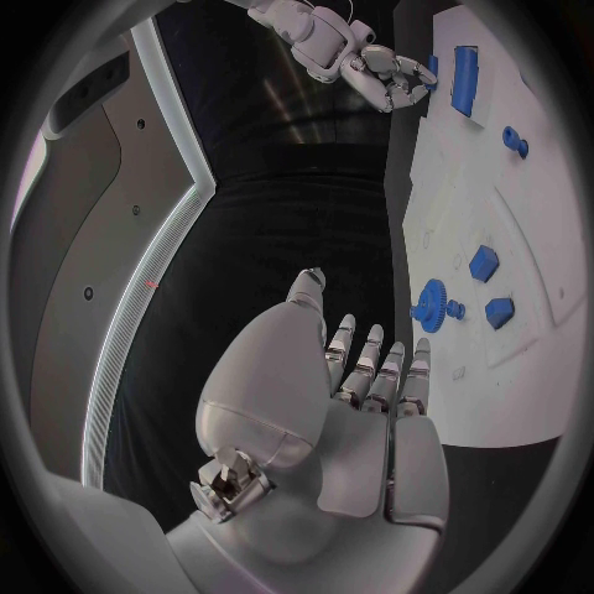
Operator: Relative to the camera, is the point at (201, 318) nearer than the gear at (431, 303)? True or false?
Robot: false
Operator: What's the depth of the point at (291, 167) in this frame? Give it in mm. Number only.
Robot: 1181
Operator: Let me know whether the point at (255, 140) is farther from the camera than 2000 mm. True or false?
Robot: false
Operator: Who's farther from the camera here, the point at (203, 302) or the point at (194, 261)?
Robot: point at (194, 261)
